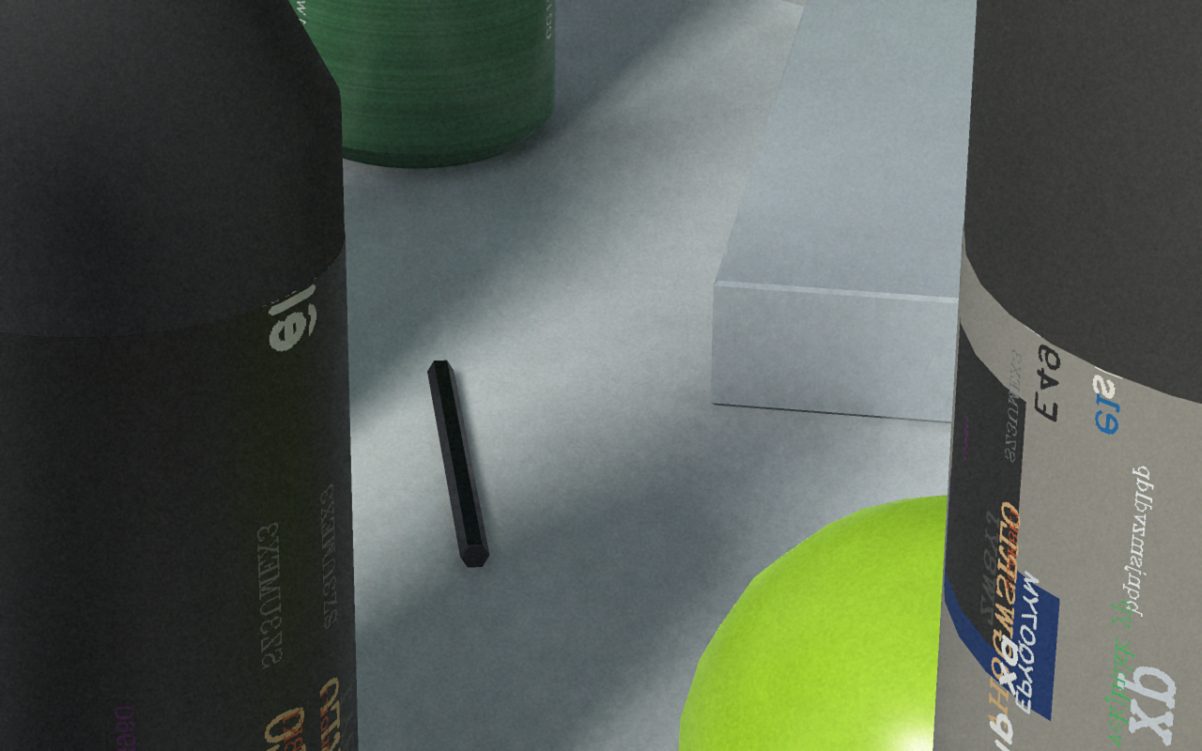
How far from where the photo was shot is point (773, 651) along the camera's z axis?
18.40 inches

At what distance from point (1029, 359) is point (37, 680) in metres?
0.17

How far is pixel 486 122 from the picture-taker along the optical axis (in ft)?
2.58

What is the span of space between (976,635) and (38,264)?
13.5 centimetres

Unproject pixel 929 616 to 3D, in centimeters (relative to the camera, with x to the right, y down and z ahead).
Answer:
(4.3, 3.2, 45.9)

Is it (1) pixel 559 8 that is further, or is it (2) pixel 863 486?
(1) pixel 559 8

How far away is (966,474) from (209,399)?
120 mm

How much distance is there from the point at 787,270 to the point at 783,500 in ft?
0.17

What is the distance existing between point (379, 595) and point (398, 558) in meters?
0.01

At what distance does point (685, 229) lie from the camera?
76.3 centimetres

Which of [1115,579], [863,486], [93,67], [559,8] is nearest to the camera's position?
[1115,579]

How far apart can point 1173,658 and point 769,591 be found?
0.455ft

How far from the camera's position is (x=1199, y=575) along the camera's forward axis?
0.34m

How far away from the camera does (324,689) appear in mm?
482

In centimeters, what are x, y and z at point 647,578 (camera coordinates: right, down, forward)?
(0.8, 3.6, 62.1)

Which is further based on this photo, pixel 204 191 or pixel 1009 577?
pixel 204 191

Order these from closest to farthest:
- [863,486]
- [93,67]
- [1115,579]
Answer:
[1115,579], [93,67], [863,486]

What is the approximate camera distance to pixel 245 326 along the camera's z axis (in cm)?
44.7

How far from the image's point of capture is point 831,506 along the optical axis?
0.65 m

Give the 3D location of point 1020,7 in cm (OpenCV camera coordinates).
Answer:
(4.1, -3.6, 33.8)

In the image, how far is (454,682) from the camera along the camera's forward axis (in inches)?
23.12

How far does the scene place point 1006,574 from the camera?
0.36 meters

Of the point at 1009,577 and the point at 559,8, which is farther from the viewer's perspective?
the point at 559,8
